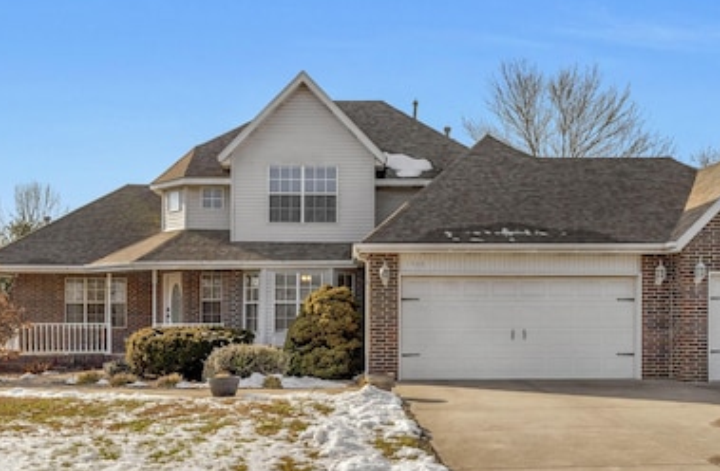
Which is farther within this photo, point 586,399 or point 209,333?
point 209,333

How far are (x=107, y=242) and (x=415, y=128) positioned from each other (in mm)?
9720

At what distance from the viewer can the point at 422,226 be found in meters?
15.9

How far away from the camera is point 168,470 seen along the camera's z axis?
7873 mm

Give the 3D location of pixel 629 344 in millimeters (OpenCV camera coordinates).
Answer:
(5663, 2292, 15474)

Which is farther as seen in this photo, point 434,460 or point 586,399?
point 586,399

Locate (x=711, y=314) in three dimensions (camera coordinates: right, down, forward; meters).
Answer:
(7.23, 1.62, 15.08)

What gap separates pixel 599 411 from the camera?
37.7ft

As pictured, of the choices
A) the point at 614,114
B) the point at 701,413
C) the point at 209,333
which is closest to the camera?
the point at 701,413

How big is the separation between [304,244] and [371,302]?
190 inches

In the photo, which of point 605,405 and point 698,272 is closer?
point 605,405

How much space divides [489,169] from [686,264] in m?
5.20

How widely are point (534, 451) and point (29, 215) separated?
4990 cm

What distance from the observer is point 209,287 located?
66.1 feet

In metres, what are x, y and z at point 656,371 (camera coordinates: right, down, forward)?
(6.16, 2.82, 15.27)

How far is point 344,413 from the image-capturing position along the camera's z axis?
11.2 meters

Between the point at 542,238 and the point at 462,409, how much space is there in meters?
5.07

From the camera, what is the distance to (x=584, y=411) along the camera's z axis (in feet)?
37.6

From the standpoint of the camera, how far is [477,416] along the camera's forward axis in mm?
11053

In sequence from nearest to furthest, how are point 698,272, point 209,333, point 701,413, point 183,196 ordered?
point 701,413
point 698,272
point 209,333
point 183,196

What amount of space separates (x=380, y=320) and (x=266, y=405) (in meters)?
3.84

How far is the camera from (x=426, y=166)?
21236 millimetres

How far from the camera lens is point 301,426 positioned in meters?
10.4
